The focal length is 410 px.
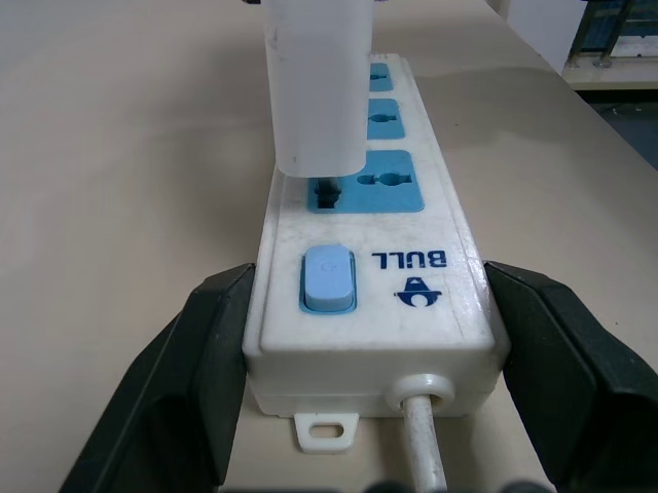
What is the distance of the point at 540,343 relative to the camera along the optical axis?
72 millimetres

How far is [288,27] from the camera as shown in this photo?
0.074 m

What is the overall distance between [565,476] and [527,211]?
0.363 ft

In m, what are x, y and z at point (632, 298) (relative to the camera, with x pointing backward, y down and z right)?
(-0.127, 0.016, 0.096)

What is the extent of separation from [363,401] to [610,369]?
0.172 ft

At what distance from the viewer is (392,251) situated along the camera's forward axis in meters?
0.100

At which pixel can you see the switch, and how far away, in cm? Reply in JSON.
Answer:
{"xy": [327, 279], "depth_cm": 9.1}

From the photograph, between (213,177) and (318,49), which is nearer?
(318,49)

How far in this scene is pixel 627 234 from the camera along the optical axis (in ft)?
0.485

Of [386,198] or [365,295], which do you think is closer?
[365,295]

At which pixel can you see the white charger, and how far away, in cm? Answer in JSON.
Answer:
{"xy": [317, 88], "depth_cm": 8.3}

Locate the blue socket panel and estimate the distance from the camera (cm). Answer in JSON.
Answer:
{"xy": [381, 184], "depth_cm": 12.1}

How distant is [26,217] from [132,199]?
41 mm

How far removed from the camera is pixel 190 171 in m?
0.173

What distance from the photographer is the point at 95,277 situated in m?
0.133

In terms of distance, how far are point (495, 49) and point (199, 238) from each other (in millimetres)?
243

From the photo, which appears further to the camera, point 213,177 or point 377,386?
point 213,177

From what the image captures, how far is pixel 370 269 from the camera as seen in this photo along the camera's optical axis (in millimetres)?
97

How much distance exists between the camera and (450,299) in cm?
8.9

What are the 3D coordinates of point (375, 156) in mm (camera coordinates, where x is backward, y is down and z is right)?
(-128, -29, 15)
